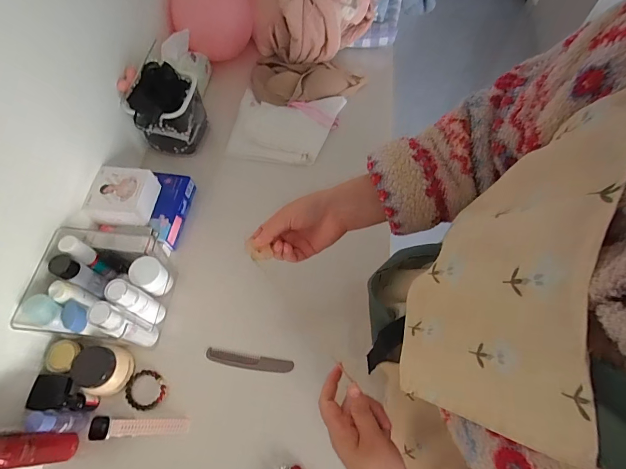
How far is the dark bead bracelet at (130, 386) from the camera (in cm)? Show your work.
Opposite edges: (124, 390), (167, 390)
Actual size ≈ 7.6 cm
Size in the image = 167 - 124 = 43 px
Focal length ≈ 360 px
Distance from the camera = focal length * actual size / size in the image = 360 * 7.6 / 43 = 63.6 cm
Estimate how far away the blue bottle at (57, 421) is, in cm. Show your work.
Opposite edges: (23, 421), (88, 422)
Actual size ≈ 10.2 cm
Size in the image = sqrt((88 - 23)^2 + (422 - 421)^2) = 65 px
Distance from the camera = focal length * actual size / size in the image = 360 * 10.2 / 65 = 56.5 cm
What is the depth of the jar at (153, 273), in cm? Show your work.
Opposite edges: (131, 263), (172, 286)
Actual size ≈ 9.1 cm
Size in the image = sqrt((172 - 131)^2 + (286 - 263)^2) = 47 px
Distance from the camera = focal length * actual size / size in the image = 360 * 9.1 / 47 = 69.7 cm
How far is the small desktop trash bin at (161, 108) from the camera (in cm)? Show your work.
Opposite edges: (166, 62), (166, 153)
Actual size ≈ 20.9 cm
Size in the image = 153 - 62 = 91 px
Distance from the camera = focal length * actual size / size in the image = 360 * 20.9 / 91 = 82.7 cm
